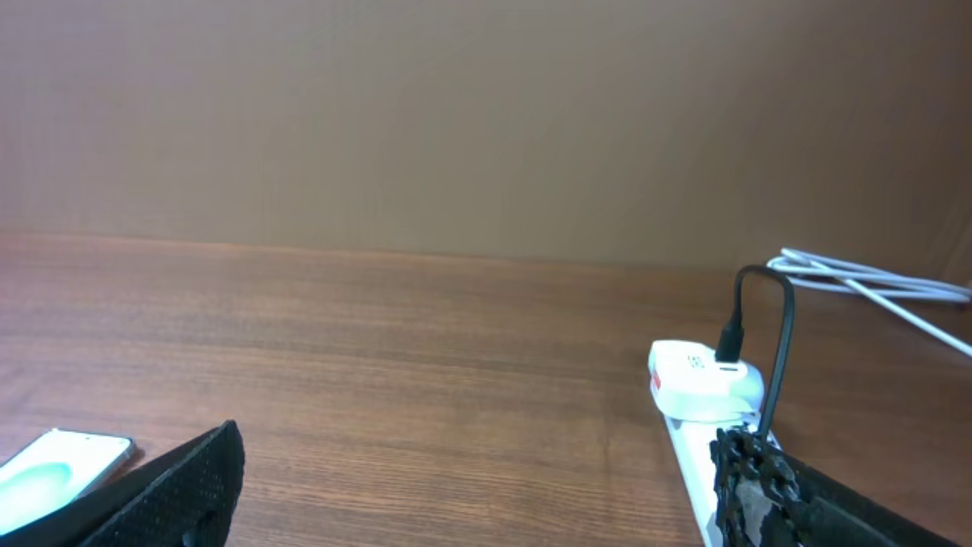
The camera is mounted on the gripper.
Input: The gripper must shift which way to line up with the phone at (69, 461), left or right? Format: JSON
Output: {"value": "left"}
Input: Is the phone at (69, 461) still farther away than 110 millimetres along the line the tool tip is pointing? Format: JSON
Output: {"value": true}
